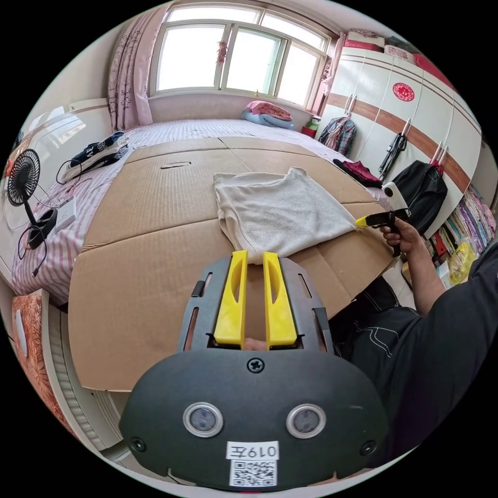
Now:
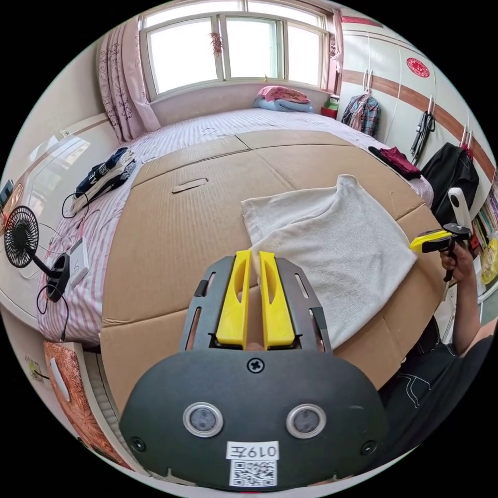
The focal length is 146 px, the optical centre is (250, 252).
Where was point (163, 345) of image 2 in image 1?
[133, 255]
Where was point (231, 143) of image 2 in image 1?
[213, 143]
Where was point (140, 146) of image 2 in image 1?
[132, 136]
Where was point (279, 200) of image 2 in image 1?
[241, 176]
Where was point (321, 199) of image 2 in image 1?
[273, 179]
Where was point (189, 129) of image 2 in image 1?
[178, 128]
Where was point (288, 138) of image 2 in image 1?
[261, 145]
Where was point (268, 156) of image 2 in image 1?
[241, 154]
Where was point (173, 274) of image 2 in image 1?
[154, 211]
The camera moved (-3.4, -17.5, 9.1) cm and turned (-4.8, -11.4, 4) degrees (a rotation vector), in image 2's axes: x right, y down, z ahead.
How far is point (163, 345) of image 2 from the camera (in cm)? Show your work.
Match in image 1: (133, 255)
Lens distortion: too large to triangulate
Depth by eye ~ 21.1 cm
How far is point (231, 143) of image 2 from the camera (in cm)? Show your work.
Match in image 1: (213, 143)
Lens distortion: too large to triangulate
Depth by eye ~ 66.6 cm
